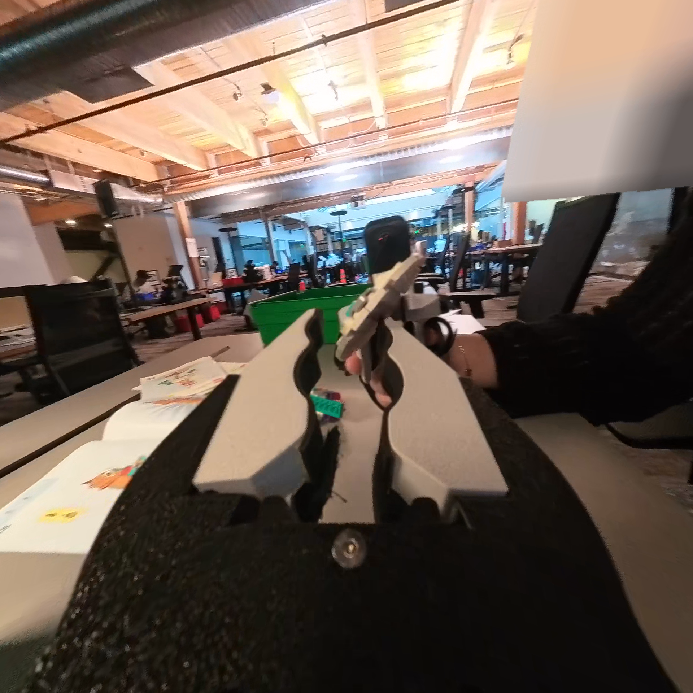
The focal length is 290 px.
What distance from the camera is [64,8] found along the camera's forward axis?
1979 millimetres

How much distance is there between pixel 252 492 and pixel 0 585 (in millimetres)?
264

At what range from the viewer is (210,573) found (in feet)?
0.153

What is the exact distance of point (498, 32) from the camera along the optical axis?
11.731 ft

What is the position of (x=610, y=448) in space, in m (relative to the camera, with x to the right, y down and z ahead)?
(0.212, 0.082, 0.233)

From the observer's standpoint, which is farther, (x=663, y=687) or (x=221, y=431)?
(x=221, y=431)

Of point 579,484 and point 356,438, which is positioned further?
point 356,438

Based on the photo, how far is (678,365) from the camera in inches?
10.12

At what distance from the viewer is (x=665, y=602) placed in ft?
0.446

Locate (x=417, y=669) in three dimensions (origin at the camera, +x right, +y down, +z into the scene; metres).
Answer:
(0.009, 0.042, 0.038)

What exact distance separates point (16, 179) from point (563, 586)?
6.864 m

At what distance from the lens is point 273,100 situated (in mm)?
3832

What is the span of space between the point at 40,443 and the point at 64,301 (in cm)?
177.9

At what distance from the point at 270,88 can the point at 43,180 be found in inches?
153.56

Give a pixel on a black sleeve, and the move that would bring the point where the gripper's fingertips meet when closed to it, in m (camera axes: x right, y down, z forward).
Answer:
(554, 362), offset (0.207, 0.031, 0.136)

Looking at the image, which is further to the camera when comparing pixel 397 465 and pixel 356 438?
pixel 356 438

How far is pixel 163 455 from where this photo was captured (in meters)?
0.069

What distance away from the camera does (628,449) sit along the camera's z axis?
1079 millimetres

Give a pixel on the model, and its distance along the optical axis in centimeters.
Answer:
(378, 311), 13.0 centimeters
